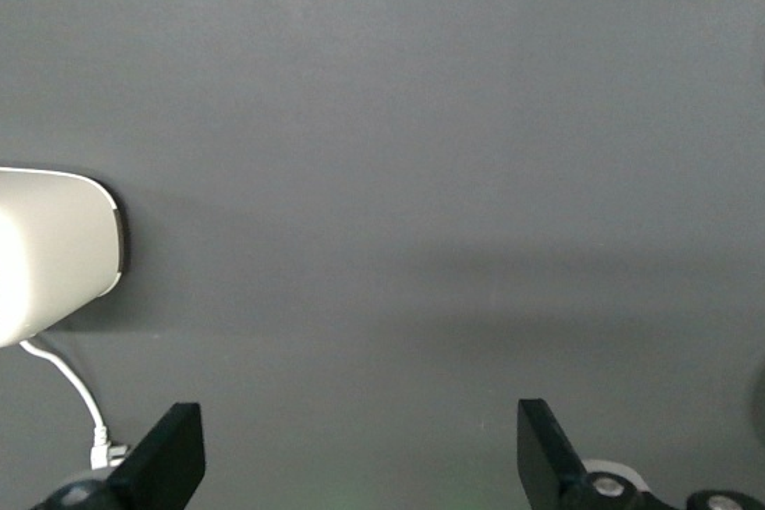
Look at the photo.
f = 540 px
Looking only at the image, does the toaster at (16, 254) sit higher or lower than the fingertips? higher
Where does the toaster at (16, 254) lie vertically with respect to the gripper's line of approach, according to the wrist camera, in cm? up by 2.1
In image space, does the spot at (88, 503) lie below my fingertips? yes
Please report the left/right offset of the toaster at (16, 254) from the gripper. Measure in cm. left by 29.4
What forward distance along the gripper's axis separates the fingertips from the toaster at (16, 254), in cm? 26.6
